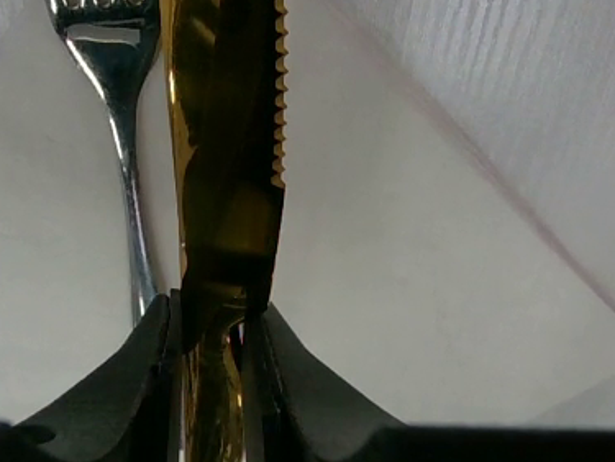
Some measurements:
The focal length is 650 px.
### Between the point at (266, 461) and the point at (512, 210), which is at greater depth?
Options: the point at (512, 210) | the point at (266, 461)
the point at (512, 210)

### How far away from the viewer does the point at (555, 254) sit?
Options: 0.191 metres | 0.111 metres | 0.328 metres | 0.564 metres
0.191 metres

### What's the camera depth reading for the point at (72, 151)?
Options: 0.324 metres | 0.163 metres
0.163 metres

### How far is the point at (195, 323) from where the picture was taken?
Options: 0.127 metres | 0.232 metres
0.127 metres

